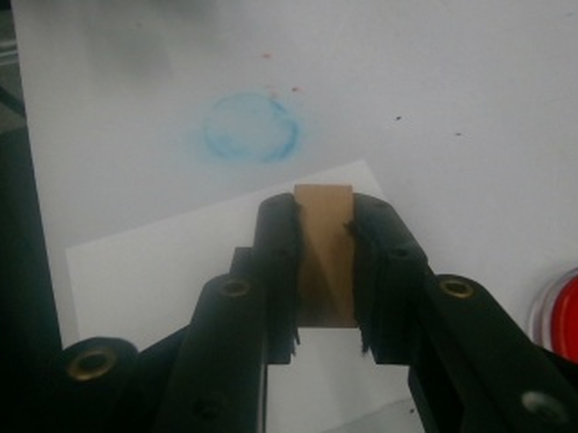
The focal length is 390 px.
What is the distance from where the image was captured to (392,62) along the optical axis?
0.763 ft

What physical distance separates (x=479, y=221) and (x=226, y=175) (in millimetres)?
125

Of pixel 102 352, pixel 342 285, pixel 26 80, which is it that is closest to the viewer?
pixel 102 352

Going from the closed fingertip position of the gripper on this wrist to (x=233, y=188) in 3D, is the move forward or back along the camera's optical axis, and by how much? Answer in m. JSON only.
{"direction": "forward", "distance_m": 0.076}

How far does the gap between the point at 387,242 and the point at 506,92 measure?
7.85 inches

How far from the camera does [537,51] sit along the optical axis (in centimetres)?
24.8

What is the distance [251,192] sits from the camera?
0.19 metres

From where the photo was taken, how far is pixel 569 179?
0.676ft

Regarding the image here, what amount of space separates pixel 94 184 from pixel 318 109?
119 mm

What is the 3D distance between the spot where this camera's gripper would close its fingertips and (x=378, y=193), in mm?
90

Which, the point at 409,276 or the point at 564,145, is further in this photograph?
the point at 564,145

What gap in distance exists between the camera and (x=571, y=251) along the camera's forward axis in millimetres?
188

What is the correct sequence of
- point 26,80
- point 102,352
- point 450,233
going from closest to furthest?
point 102,352, point 450,233, point 26,80

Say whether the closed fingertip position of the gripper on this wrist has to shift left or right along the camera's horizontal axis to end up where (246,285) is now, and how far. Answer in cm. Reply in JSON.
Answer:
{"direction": "left", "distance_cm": 1.7}

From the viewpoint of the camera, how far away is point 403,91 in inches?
8.79

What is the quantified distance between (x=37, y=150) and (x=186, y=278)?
100 mm

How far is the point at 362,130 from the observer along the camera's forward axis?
209 millimetres

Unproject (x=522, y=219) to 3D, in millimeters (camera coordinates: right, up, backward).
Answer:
(116, -1, -193)

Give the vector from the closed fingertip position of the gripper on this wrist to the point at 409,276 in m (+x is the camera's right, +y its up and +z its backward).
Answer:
(0.014, -0.005, 0.036)

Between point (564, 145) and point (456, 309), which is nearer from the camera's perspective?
point (456, 309)

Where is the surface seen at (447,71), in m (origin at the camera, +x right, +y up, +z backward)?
(0.094, 0.087, -0.233)

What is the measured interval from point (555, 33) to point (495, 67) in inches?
2.41

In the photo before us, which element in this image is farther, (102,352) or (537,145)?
(537,145)

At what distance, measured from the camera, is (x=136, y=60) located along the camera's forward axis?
21.8 centimetres

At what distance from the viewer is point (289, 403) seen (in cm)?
15.0

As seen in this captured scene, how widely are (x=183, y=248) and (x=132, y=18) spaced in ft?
0.49

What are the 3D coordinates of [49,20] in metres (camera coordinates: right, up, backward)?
(-0.139, 0.114, -0.226)
